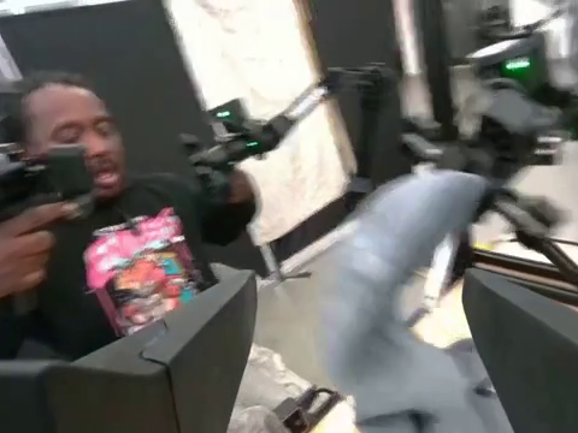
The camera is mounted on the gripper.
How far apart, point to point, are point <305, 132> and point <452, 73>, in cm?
220.6 cm.
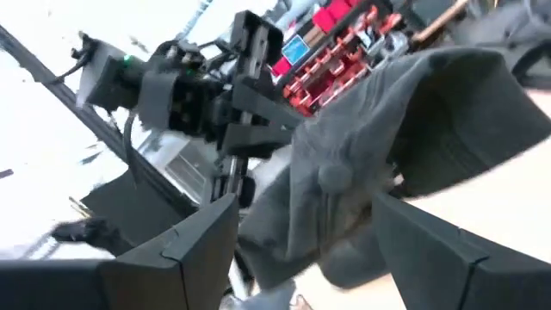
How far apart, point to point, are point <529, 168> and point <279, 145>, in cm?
36.9 cm.
